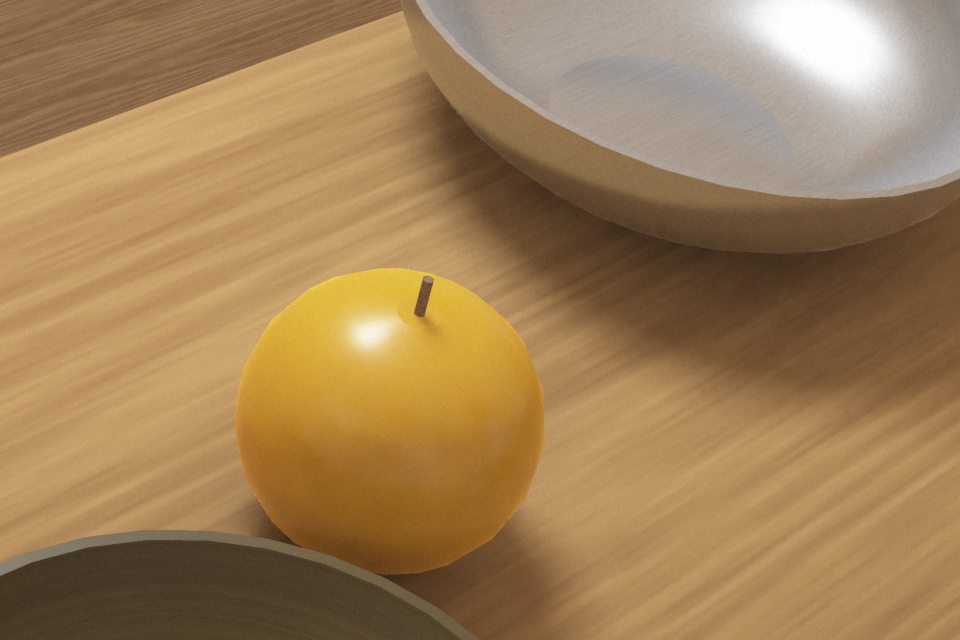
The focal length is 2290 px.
distance camera pixel (282, 359)
[m] Return JSON.
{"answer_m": 0.513}
How much is the distance from pixel (537, 457) to pixel (348, 269) (m)? Return JSON.
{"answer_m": 0.122}
Along the viewing direction, how far away is pixel (529, 296) (m)? Return JSON.
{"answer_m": 0.638}
